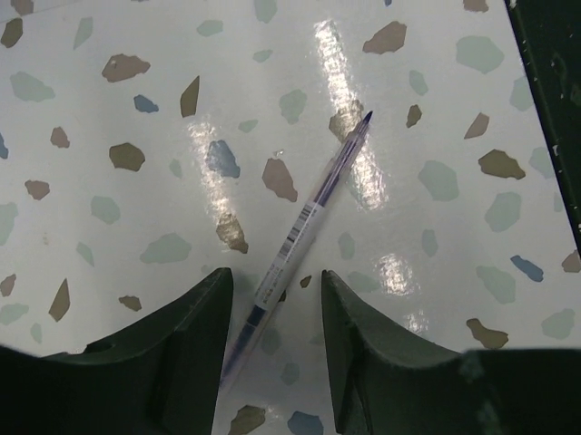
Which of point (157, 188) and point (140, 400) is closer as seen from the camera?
point (140, 400)

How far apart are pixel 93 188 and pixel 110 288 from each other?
1.75 inches

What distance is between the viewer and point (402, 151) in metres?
0.154

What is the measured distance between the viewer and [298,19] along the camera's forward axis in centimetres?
15.5

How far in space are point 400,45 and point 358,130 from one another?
42 mm

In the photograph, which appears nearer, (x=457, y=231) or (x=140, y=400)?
(x=140, y=400)

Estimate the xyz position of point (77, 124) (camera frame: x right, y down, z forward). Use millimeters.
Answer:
(-97, -42, 155)

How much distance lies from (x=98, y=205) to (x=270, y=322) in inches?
3.60

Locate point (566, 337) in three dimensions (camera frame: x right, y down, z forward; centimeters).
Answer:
(11.7, 5.1, 15.2)

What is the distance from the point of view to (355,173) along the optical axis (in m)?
0.154

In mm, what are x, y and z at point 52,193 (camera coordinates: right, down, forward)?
(-108, -12, 155)

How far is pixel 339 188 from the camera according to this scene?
15.4cm

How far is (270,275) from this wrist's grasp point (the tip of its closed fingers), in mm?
6

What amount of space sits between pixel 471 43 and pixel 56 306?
0.709ft

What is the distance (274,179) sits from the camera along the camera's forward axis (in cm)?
15.4

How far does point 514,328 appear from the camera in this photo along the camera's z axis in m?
0.152

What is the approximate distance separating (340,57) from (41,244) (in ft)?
0.510

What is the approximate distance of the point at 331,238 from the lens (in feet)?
0.504

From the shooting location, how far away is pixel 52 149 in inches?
6.10

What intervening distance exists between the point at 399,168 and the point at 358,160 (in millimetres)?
18

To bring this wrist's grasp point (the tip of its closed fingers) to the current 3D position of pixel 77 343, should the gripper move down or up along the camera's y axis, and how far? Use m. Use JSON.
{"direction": "down", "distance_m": 0.030}

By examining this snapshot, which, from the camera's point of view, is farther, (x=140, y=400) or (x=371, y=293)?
(x=371, y=293)

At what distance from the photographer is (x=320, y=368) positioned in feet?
0.502

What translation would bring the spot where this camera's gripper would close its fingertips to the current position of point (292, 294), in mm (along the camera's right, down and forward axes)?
(7, 8, 5)

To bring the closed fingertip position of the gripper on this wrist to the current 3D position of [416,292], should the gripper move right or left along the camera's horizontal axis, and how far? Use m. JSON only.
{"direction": "right", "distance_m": 0.060}
